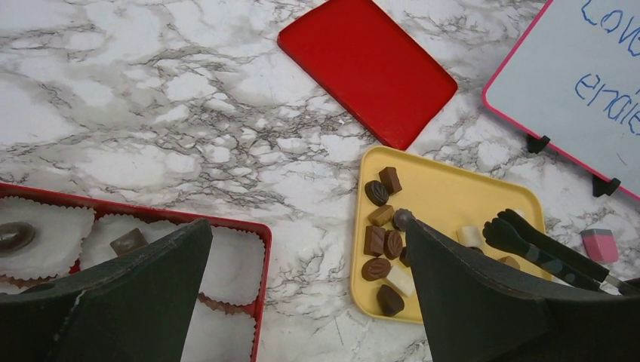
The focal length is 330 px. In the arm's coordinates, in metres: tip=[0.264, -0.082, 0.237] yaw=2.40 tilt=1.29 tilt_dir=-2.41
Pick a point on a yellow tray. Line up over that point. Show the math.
Yellow tray: pixel (454, 197)
Spot straight below the gripper: (251, 283)
Error right in the image ≈ 0.280 m
Error up in the image ≈ 0.126 m
Image right, in the arm's axes = (cos(yaw), sin(yaw)) = (cos(2.40), sin(2.40)) = (-0.737, 0.675)
Image up, in the arm's axes = (-sin(yaw), cos(yaw)) = (-0.675, -0.737)
Move = error right × image right + error up × image up = 0.280 × (-0.737, 0.675) + 0.126 × (-0.675, -0.737) = (-0.291, 0.096) m
Target = tip + move = (0.264, -0.082) + (-0.291, 0.096) = (-0.027, 0.014) m
Length of the move = √((-0.291)² + 0.096²) = 0.306 m
Lined up before the move (within 0.02 m)? 0.306 ≥ 0.02, so no
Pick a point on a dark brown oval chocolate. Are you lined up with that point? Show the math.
Dark brown oval chocolate: pixel (392, 235)
Spot straight below the gripper: (251, 283)
Error right in the image ≈ 0.164 m
Error up in the image ≈ 0.059 m
Image right, in the arm's axes = (cos(yaw), sin(yaw)) = (cos(2.40), sin(2.40)) = (-0.737, 0.675)
Image up, in the arm's axes = (-sin(yaw), cos(yaw)) = (-0.675, -0.737)
Move = error right × image right + error up × image up = 0.164 × (-0.737, 0.675) + 0.059 × (-0.675, -0.737) = (-0.161, 0.067) m
Target = tip + move = (0.264, -0.082) + (-0.161, 0.067) = (0.103, -0.015) m
Length of the move = √((-0.161)² + 0.067²) = 0.174 m
Lined up (within 0.02 m)? 0.174 ≥ 0.02, so no
